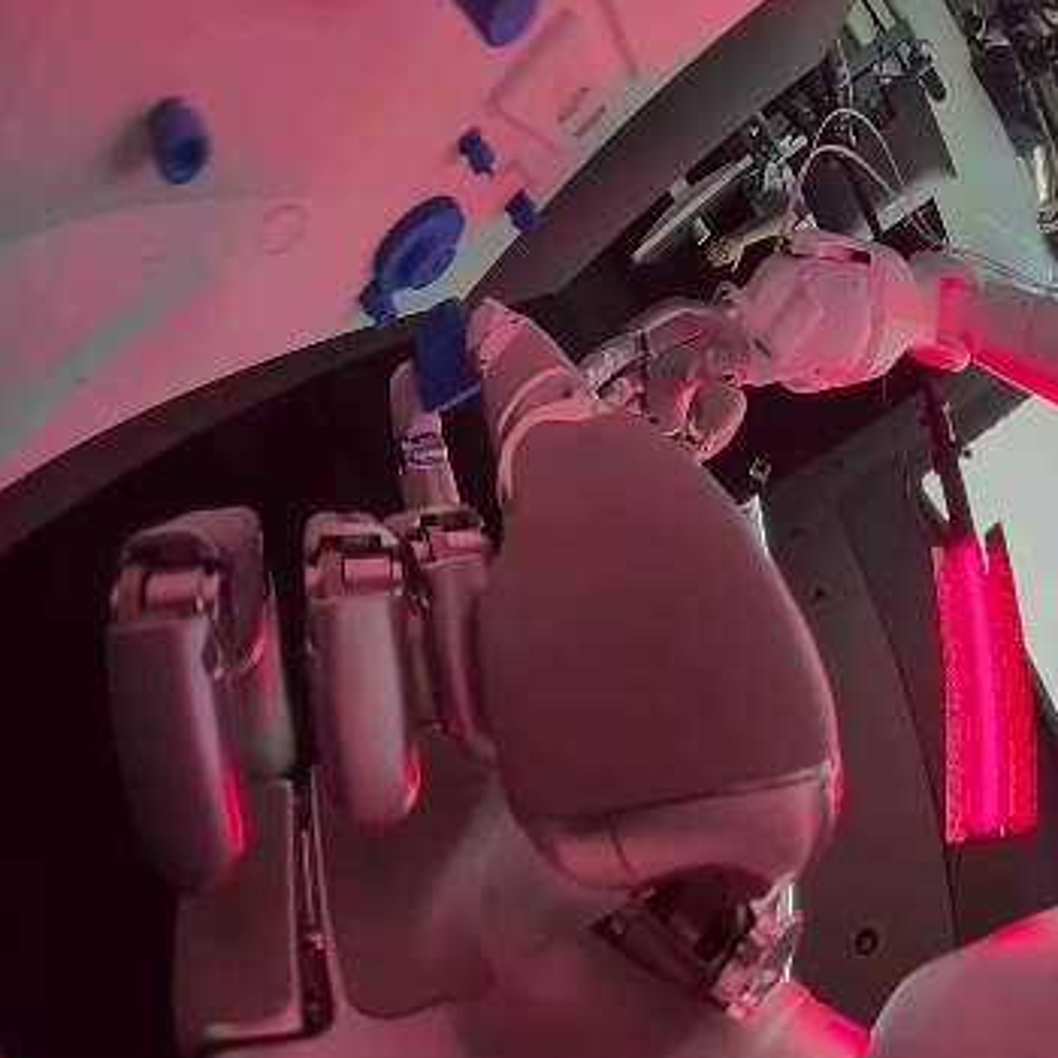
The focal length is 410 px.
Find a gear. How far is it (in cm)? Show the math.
Location: (421, 249)
Edge pixels: (362, 306), (460, 208)
Apparent span = √((460 − 362)² + (306 − 208)²) = 139 px
Actual span ≈ 7.6 cm
Distance from the camera = focal length × actual span ÷ apparent span = 410 × 7.6 ÷ 139 = 22.4 cm
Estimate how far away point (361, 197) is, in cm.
16.2
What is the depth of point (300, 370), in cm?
27.0
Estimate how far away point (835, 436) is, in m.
2.408
